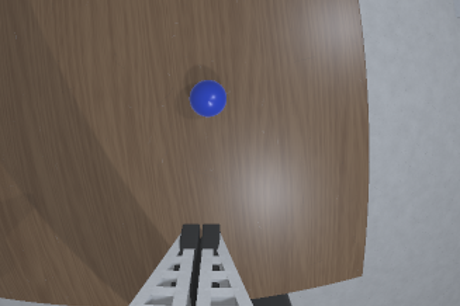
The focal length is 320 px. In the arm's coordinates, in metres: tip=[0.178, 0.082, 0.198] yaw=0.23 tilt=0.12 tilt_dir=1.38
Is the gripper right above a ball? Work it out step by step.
Ball: pixel (207, 98)
Where the gripper would land: (206, 121)
Offset right in the picture ≈ 0.003 m
Offset up in the picture ≈ 0.030 m
Picture right, in the arm's axes = (cos(yaw), sin(yaw)) = (cos(0.23), sin(0.23)) = (0.974, 0.228)
Picture up, in the arm's axes = (-sin(yaw), cos(yaw)) = (-0.228, 0.974)
Move = offset right · picture right + offset up · picture up = 0.003 · (0.974, 0.228) + 0.030 · (-0.228, 0.974) = (-0.004, 0.030) m
Target = tip + move = (0.178, 0.082) + (-0.004, 0.030) = (0.174, 0.112) m
Length of the move = √((-0.004)² + 0.030²) = 0.030 m
Lined up (within 0.02 m)? 0.030 ≥ 0.02, so no
